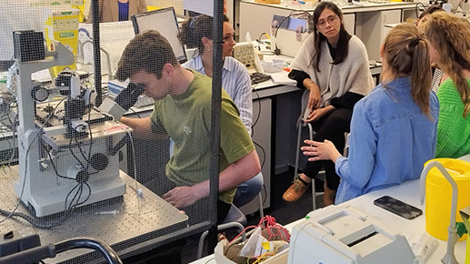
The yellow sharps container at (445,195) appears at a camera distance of 2.69 m.
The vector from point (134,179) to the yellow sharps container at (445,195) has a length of 0.95 m.
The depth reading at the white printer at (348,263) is 2.12 m.
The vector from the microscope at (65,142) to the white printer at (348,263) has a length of 0.94 m.
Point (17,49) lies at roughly 2.46 m from the camera.
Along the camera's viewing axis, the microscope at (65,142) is 2.57 m out.
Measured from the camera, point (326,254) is 2.16 m away.
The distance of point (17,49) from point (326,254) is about 1.03 m.
